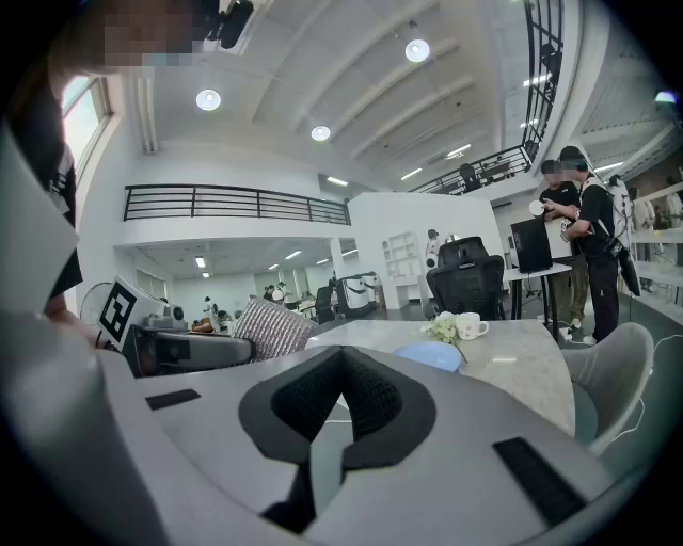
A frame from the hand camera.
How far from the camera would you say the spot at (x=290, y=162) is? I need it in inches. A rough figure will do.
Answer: approximately 164 in
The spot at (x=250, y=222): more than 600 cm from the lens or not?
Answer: no
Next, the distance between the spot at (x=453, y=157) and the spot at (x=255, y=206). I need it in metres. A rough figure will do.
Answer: approximately 6.15 m
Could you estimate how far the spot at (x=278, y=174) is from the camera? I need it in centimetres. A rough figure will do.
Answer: approximately 386 cm
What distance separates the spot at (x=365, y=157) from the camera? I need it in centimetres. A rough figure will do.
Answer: approximately 512 cm
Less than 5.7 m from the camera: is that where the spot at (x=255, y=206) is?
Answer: yes
